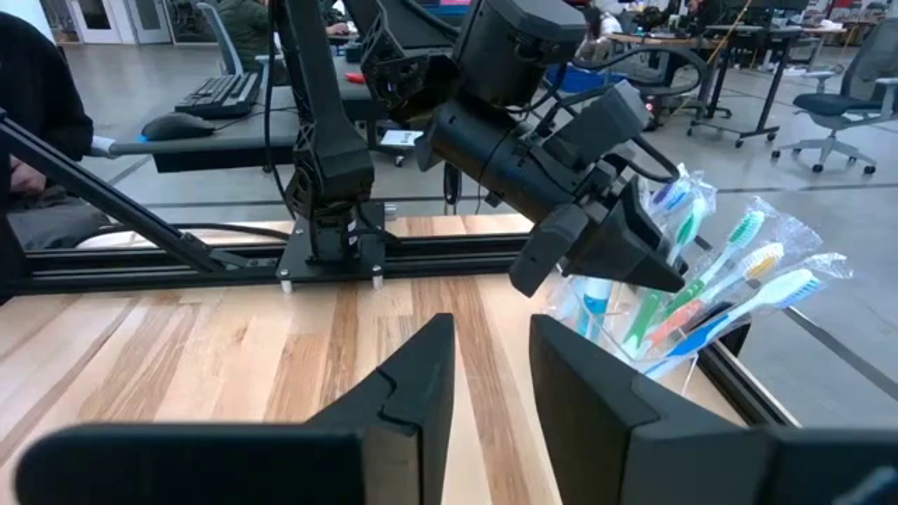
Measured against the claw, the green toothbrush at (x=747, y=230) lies right.
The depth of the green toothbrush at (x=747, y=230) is 31.5 cm.
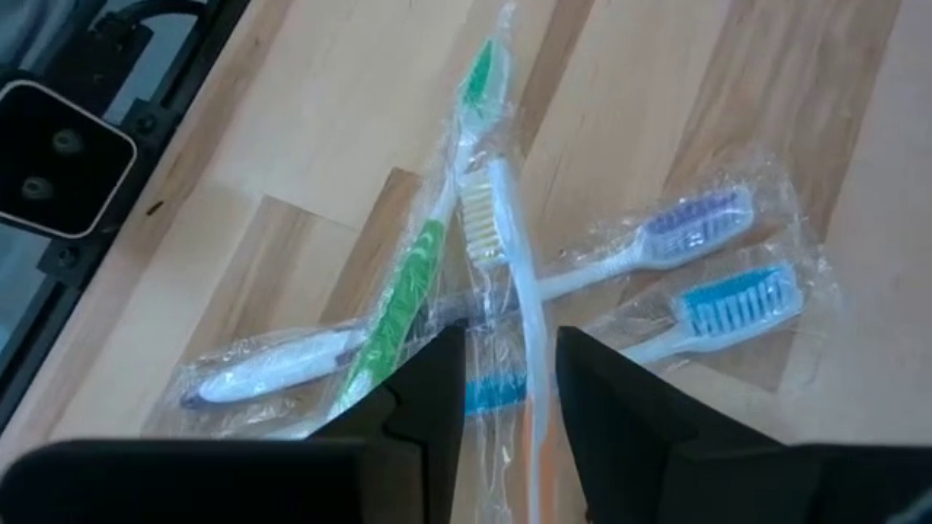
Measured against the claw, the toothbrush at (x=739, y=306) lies right.
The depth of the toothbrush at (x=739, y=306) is 12.1 cm.
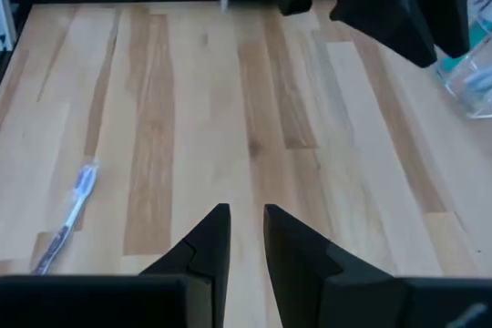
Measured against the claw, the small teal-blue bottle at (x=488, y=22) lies right.
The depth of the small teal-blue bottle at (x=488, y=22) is 34.8 cm.
